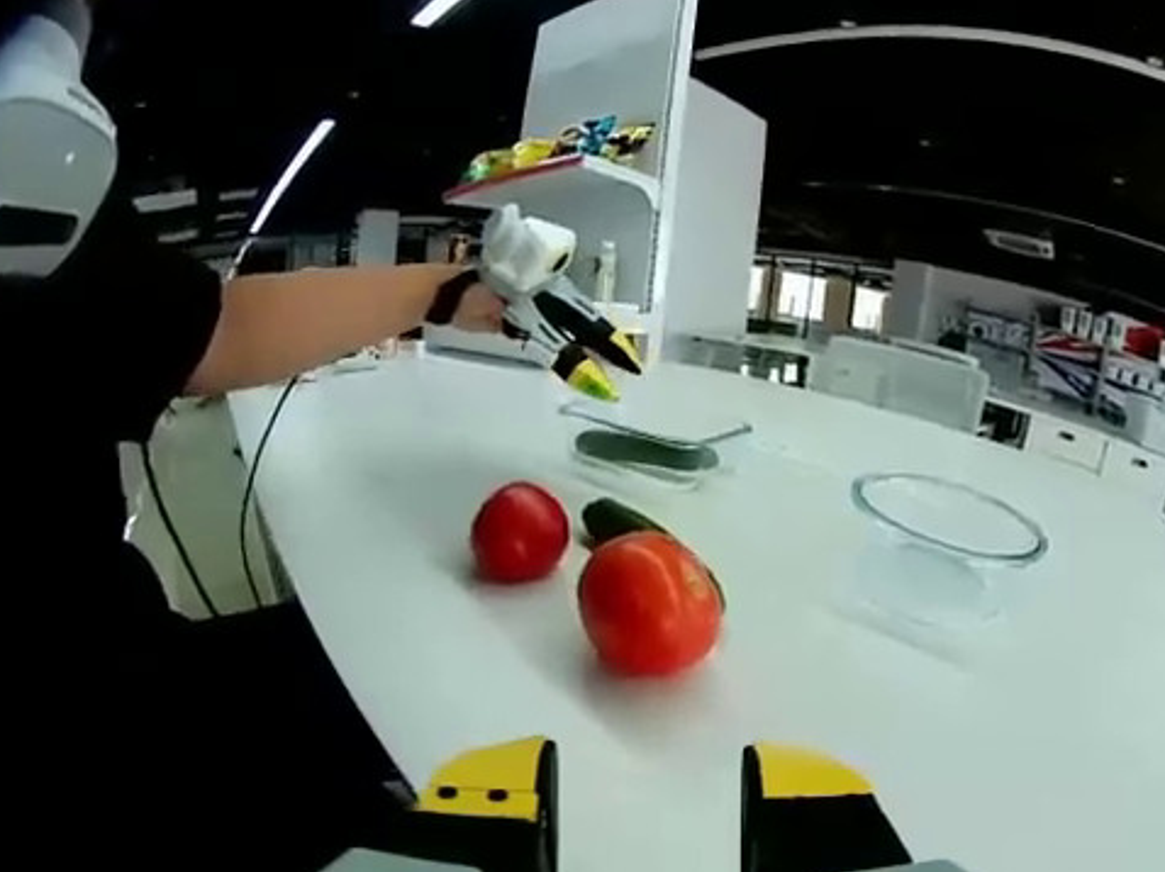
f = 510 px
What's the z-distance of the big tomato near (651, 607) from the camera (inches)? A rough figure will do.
roughly 10 in
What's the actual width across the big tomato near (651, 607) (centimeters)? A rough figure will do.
roughly 7 cm
